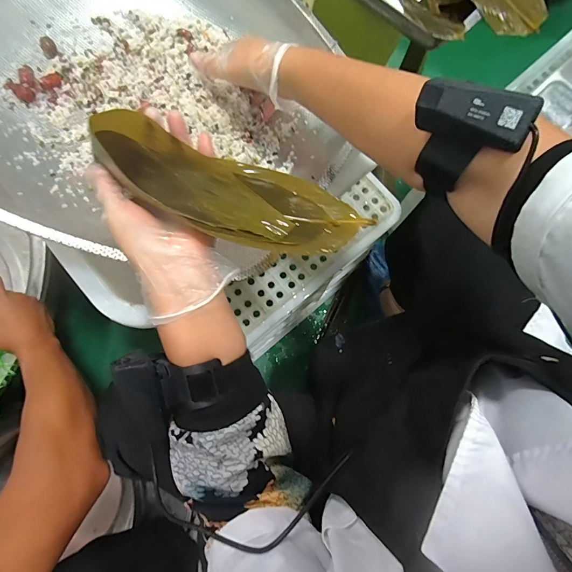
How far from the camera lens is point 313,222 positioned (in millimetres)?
280

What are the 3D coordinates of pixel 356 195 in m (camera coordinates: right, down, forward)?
(0.120, -0.154, 0.603)

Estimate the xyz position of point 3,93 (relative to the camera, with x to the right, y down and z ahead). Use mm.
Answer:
(-345, -235, 434)

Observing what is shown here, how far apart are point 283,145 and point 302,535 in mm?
407

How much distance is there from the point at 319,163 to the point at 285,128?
8.0 cm

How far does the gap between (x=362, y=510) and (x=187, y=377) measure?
0.505 ft

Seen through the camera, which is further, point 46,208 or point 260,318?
point 260,318

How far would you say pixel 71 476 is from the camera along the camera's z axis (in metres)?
0.383

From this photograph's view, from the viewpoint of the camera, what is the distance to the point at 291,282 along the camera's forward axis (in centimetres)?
56.5

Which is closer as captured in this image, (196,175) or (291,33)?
(196,175)

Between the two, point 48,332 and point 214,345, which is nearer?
point 214,345

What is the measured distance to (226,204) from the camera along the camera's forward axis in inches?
11.52

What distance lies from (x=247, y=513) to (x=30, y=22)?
638 millimetres

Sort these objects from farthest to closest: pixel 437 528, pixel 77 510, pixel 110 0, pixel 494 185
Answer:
pixel 110 0 > pixel 77 510 > pixel 494 185 > pixel 437 528

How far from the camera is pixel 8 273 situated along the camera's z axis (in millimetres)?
884

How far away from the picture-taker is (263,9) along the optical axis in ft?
1.541

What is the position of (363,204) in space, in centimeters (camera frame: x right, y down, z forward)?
(13.1, -13.7, 59.9)

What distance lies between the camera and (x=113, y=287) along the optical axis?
1.239 feet

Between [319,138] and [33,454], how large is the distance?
19.25 inches

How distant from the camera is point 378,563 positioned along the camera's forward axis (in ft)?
0.710

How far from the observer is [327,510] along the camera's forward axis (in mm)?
276

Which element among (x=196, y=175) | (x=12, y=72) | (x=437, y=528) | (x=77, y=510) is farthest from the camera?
(x=12, y=72)

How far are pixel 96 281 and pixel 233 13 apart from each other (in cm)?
40.7
